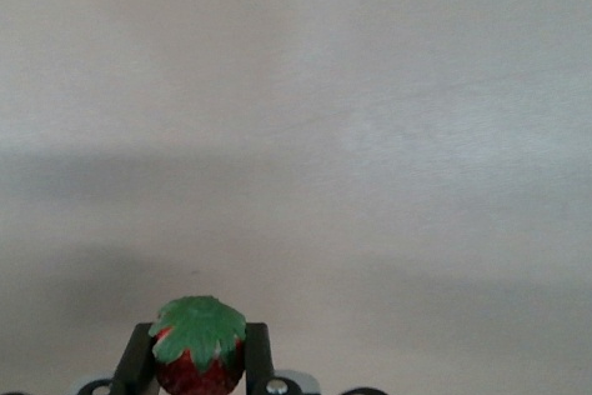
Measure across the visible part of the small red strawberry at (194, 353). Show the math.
True size ≈ 2.6 cm
Edges: (154, 353), (242, 353)
Size in pixels = 242 - 154 = 88 px
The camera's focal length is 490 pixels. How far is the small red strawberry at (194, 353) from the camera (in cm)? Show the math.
Depth = focal length · true size / size in pixels = 490 · 2.6 / 88 = 14.5 cm
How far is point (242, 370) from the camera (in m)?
0.144
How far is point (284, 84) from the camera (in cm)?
27.2
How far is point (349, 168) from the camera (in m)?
0.271
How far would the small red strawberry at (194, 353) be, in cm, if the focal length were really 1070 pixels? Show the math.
Depth = focal length · true size / size in pixels = 1070 · 2.6 / 88 = 31.6 cm
